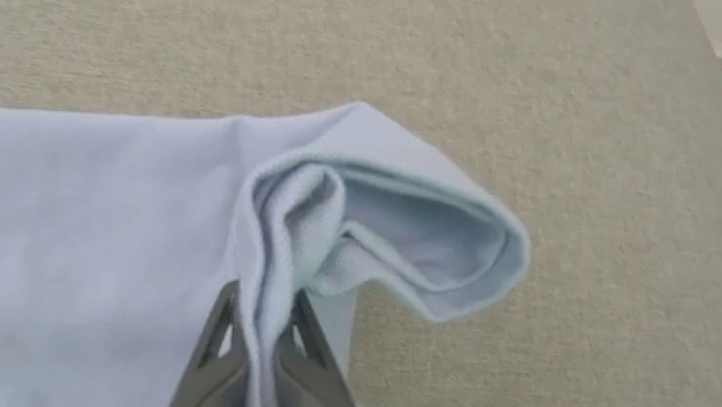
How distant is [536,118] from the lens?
25.1cm

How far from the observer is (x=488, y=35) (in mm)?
265

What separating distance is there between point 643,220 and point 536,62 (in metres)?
0.092

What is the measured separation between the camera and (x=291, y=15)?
235mm

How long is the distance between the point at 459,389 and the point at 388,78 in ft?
0.458

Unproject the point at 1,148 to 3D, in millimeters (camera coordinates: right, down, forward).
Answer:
(-133, -22, 157)

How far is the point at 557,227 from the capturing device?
0.229 metres

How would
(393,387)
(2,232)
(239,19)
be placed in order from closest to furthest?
1. (2,232)
2. (393,387)
3. (239,19)

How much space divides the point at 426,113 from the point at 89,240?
156mm

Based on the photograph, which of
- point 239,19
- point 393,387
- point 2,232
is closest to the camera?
point 2,232

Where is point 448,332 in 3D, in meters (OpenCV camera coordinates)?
(0.034, 0.051, 0.196)

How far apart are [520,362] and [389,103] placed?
0.403 feet

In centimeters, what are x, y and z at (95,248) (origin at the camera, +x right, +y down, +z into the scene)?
(-9.4, 1.6, 15.6)

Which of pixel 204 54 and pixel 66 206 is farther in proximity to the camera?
pixel 204 54

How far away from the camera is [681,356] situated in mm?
225

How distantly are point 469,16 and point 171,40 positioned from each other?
153 mm

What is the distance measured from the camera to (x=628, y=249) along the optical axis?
9.33 inches

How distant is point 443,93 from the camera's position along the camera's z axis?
240 millimetres

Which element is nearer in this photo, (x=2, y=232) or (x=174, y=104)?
(x=2, y=232)

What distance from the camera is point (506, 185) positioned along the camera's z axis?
22.9 cm

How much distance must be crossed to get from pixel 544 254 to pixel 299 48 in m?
0.143

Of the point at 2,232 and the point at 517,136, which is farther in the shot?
the point at 517,136

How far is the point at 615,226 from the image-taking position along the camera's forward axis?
24.0cm
